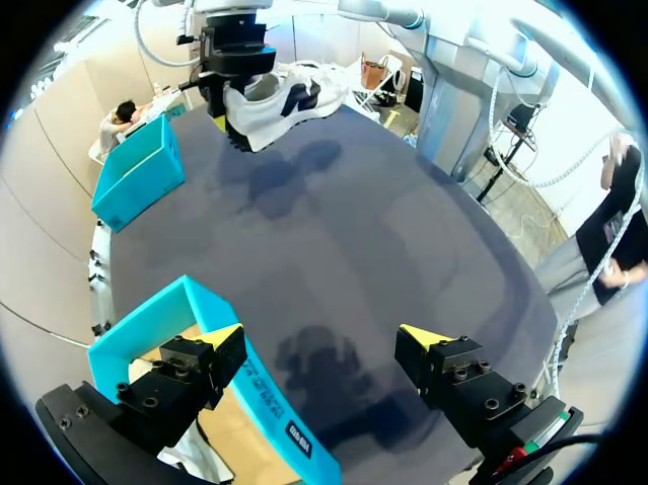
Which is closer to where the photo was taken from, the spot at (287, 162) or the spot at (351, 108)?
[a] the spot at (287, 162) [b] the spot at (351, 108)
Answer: [a]
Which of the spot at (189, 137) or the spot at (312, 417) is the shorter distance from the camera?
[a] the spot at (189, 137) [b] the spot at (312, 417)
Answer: [b]
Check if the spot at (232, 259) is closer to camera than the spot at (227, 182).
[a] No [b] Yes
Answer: [b]
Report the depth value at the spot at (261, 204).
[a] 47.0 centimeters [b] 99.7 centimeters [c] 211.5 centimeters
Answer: [a]
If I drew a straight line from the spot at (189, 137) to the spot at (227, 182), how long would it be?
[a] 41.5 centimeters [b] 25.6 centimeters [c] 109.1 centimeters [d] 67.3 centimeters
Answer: [a]
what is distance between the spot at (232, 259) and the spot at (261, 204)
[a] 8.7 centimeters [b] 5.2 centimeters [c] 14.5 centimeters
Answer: [c]
